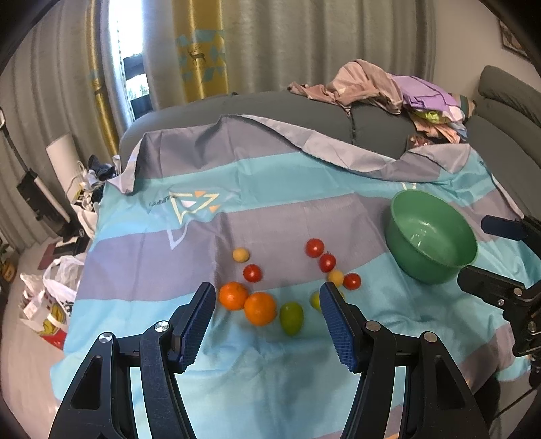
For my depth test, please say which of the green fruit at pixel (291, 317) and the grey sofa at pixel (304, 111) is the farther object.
The grey sofa.

